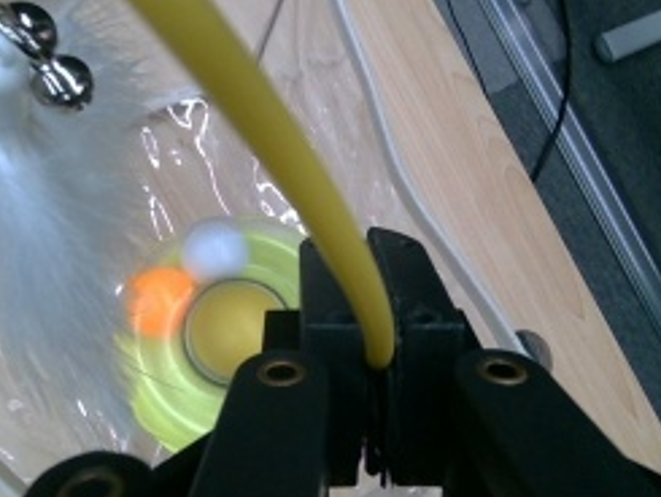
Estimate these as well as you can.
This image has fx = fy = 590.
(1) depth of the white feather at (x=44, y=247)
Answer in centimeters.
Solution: Around 38.0 centimeters.
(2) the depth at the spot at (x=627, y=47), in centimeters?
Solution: Around 137.5 centimeters.
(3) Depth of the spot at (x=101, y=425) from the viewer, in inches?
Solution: Around 14.8 inches.
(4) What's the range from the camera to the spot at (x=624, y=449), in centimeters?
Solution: Around 48.7 centimeters.
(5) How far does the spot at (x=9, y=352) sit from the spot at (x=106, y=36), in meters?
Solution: Around 0.226 meters.
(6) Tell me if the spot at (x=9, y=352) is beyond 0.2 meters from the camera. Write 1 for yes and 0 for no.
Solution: 1
